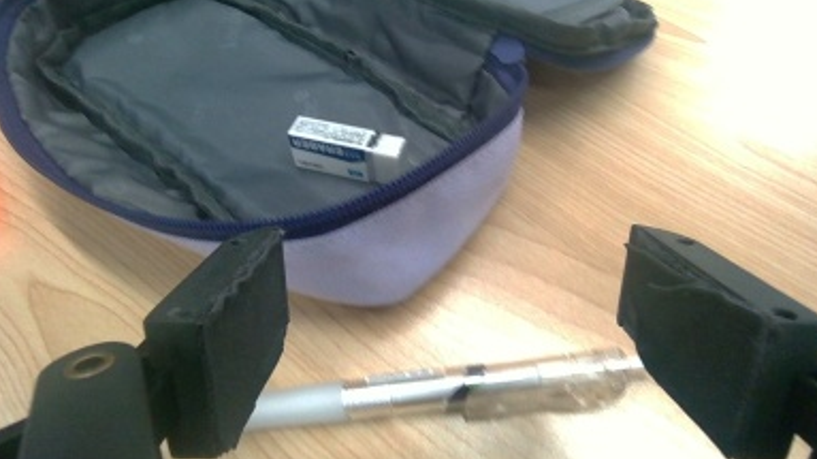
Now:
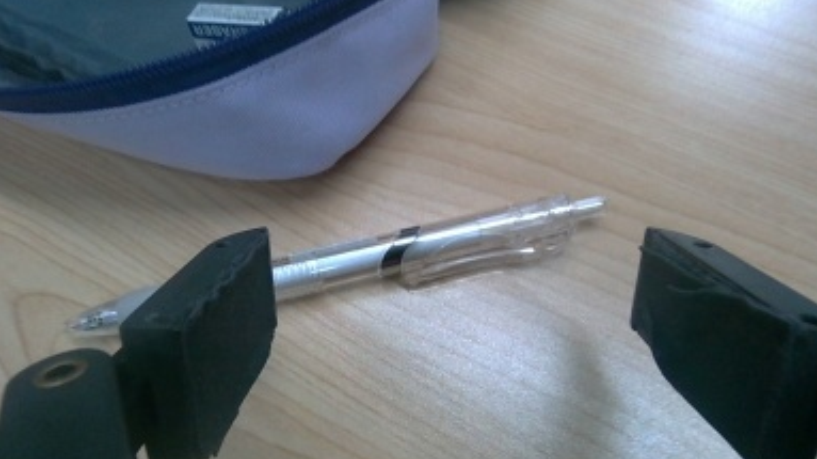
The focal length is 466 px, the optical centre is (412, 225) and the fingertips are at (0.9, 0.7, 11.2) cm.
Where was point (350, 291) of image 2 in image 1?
[417, 418]
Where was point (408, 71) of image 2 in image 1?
[485, 207]
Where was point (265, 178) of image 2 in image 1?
[351, 303]
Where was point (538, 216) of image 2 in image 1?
[594, 371]
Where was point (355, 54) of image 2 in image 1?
[444, 202]
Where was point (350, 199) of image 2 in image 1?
[422, 322]
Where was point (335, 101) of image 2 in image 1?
[423, 244]
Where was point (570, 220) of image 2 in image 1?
[624, 378]
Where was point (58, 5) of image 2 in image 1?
[168, 86]
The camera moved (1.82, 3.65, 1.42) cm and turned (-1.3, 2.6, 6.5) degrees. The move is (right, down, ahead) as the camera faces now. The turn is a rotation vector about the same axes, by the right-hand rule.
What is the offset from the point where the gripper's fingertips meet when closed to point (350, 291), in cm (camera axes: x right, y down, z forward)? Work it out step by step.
Same point in image 1: (417, 418)
Lens distortion: small
With the camera's turn undone = (417, 418) rotated by (1.3, -2.6, -6.5) degrees = (417, 405)
Parallax in y = 405 − 291 = 114 px
Pixels from centre = 405 − 225 = 180 px
Depth = (focal length × move down − pixels from centre × move ahead) / parallax = (466 × 3.65 − 180 × 1.42) / 114 = (1700.9 − 255.6) / 114 = 1445.3 / 114 = 12.7 cm
Right of the camera = (x − centre x) × depth / focal length = (350 − 412) × 12.7 / 466 = -1.7 cm
Down from the camera = (y − centre y) × depth / focal length = (291 − 225) × 12.7 / 466 = 1.8 cm
From the fingertips = (right, down, depth) − fingertips = (-1.7, 1.8, 12.7) − (0.9, 0.7, 11.2) = (-2.6, 1.1, 1.5) cm
Between the fingers? maybe
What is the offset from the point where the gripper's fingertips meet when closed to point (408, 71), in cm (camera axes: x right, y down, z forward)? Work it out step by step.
Same point in image 1: (485, 207)
Lens distortion: small
With the camera's turn undone = (485, 207) rotated by (1.3, -2.6, -6.5) degrees = (461, 190)
Parallax in y = 190 − 71 = 119 px
Pixels from centre = 190 − 225 = -35 px
Depth = (focal length × move down − pixels from centre × move ahead) / parallax = (466 × 3.65 − (-35) × 1.42) / 119 = (1700.9 − (-49.7)) / 119 = 1750.6 / 119 = 14.7 cm
Right of the camera = (x − centre x) × depth / focal length = (408 − 412) × 14.7 / 466 = -0.1 cm
Down from the camera = (y − centre y) × depth / focal length = (71 − 225) × 14.7 / 466 = -4.9 cm
From the fingertips = (right, down, depth) − fingertips = (-0.1, -4.9, 14.7) − (0.9, 0.7, 11.2) = (-1.0, -5.6, 3.5) cm
Between the fingers? no
